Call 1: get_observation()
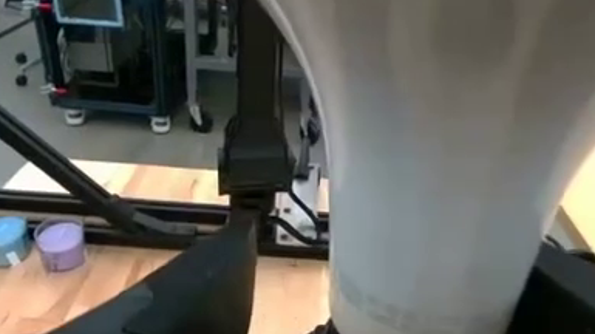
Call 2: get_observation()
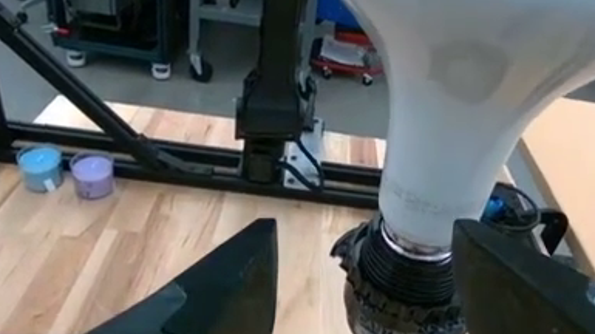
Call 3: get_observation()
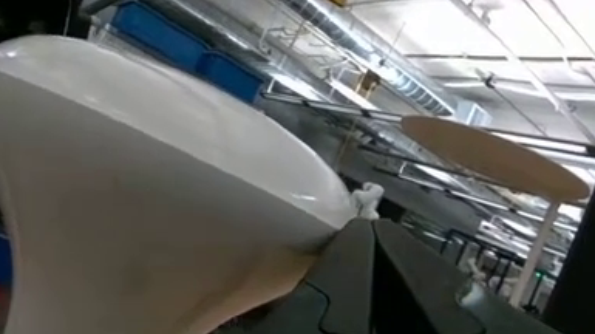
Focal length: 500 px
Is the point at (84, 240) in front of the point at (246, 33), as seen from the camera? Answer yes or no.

yes

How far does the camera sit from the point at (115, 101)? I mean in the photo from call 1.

2.378 meters

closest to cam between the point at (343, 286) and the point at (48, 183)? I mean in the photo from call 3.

the point at (343, 286)

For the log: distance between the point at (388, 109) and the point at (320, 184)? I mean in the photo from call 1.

0.680 meters

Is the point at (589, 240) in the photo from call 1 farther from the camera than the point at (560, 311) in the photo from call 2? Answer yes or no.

yes

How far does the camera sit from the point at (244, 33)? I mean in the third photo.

4.469 meters

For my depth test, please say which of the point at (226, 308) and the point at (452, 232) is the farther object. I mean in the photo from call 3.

the point at (452, 232)

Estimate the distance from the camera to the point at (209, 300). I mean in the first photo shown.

0.073 meters

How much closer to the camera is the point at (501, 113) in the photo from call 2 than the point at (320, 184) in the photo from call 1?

0.602 meters

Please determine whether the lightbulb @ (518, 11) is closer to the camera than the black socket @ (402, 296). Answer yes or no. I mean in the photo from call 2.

yes

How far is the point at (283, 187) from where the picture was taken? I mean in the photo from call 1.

0.591 meters

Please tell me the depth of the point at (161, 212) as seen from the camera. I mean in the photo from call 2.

0.642 meters

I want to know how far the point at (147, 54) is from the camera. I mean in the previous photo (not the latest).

2.350 meters

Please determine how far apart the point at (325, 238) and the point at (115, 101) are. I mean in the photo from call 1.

2.008 meters

